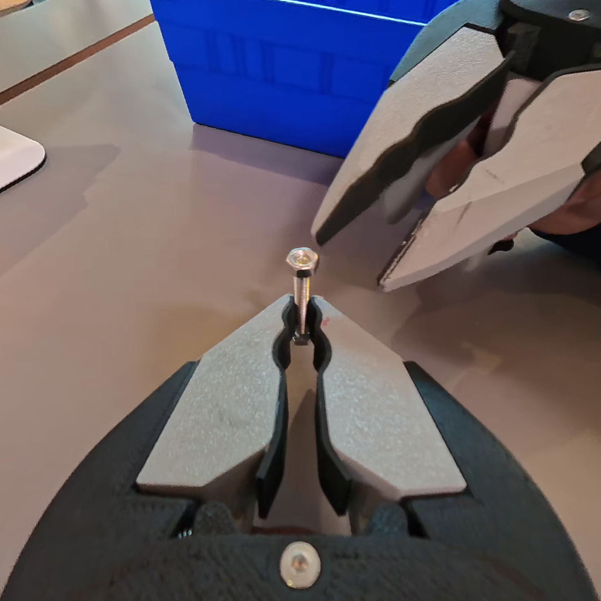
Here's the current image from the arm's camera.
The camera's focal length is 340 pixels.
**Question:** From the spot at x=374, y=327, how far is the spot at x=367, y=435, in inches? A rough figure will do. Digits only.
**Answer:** 6

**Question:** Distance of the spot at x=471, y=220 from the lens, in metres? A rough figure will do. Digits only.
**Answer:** 0.10

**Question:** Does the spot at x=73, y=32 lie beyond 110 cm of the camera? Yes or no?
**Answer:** no

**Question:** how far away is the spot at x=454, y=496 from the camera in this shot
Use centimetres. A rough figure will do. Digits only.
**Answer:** 6

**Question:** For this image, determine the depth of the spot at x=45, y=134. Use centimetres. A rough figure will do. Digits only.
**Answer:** 33

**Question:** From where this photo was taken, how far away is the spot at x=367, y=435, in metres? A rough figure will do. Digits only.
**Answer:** 0.07

